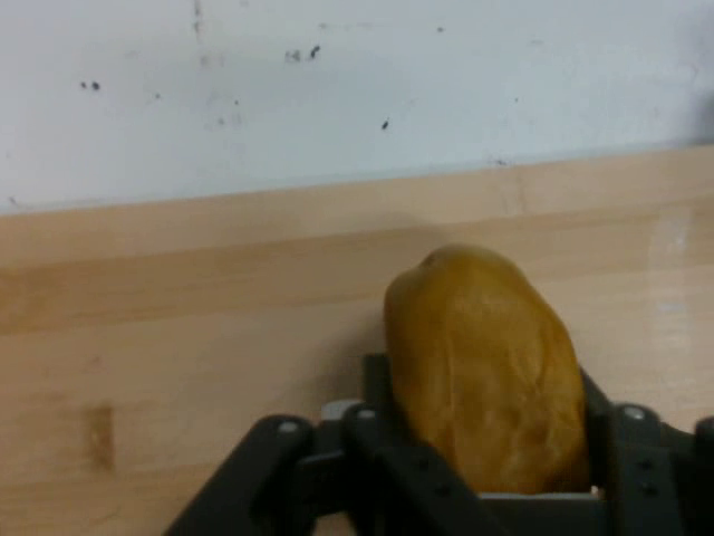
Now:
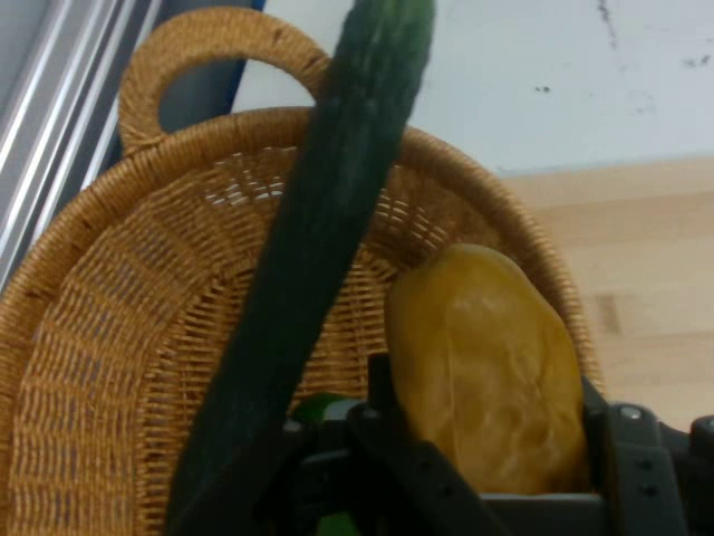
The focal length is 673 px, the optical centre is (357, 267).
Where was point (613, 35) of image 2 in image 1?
[178, 25]
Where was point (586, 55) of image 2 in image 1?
[139, 52]
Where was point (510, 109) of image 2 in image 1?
[21, 129]
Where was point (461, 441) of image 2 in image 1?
moved
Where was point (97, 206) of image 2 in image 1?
out of view
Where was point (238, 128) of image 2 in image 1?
out of view
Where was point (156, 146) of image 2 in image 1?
out of view
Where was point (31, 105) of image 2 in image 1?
out of view
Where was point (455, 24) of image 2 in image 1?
out of view
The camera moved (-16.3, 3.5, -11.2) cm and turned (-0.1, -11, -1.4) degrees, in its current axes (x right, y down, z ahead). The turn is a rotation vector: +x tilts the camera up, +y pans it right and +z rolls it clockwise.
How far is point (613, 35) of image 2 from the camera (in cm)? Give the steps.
Same point in image 1: (178, 25)
Lens distortion: small
Corrected for the turn = (178, 25) rotated by (0.1, 11, 1.4) degrees = (317, 28)
Parallax in x = 317 - 613 = -296 px
Pixels from centre = 317 - 357 = -40 px
Depth = (focal length * move right - pixels from centre * move ahead) / parallax = (673 * (-16.3) - (-40) * (-11.2)) / (-296) = (-10969.9 - 448) / (-296) = -11417.9 / (-296) = 38.6 cm
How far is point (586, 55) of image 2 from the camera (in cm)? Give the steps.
Same point in image 1: (139, 52)
Lens distortion: small
Corrected for the turn = (139, 52) rotated by (0.1, 11, 1.4) degrees = (280, 56)
Parallax in x = 280 - 586 = -306 px
Pixels from centre = 280 - 357 = -77 px
Depth = (focal length * move right - pixels from centre * move ahead) / parallax = (673 * (-16.3) - (-77) * (-11.2)) / (-306) = (-10969.9 - 862.4) / (-306) = -11832.3 / (-306) = 38.7 cm
